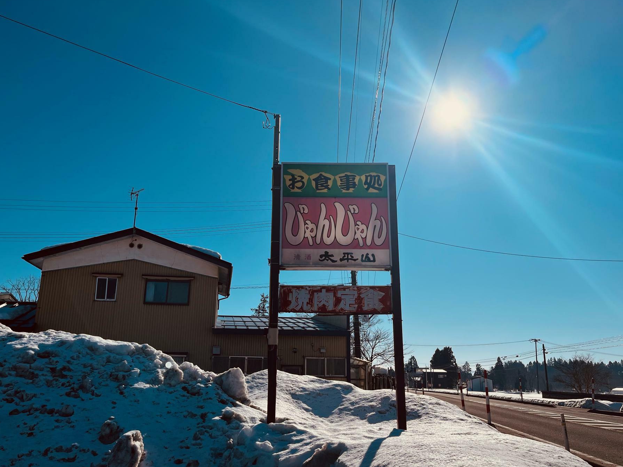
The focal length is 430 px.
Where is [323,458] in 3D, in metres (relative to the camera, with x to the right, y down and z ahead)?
(0.18, 3.56, 6.75)

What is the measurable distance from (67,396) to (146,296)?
10609 millimetres

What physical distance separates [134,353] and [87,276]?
9.66m

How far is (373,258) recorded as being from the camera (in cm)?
1034

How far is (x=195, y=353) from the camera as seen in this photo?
60.9ft

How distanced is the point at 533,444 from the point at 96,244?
17824 millimetres

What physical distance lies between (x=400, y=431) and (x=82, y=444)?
5727 mm

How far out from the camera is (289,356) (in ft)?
66.0

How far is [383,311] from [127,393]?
5.75m

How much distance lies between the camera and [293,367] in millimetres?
20023

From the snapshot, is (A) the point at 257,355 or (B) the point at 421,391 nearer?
(A) the point at 257,355

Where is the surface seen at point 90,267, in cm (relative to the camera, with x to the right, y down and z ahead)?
(-955, 149, 1848)

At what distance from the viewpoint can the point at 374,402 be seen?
1098 centimetres

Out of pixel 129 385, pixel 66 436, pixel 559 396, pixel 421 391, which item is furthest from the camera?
pixel 421 391

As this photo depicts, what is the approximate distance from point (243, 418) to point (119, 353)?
141 inches

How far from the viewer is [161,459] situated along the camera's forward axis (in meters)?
7.13

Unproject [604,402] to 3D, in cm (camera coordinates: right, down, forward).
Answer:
(1607, 928, 2356)

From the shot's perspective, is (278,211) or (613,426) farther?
(613,426)

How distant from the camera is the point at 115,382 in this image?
9.01 m

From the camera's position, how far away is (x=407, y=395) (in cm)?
1192

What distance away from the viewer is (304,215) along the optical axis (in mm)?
10632

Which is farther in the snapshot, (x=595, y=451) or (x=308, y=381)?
(x=308, y=381)

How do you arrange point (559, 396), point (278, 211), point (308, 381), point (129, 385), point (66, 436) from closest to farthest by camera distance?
point (66, 436) → point (129, 385) → point (278, 211) → point (308, 381) → point (559, 396)
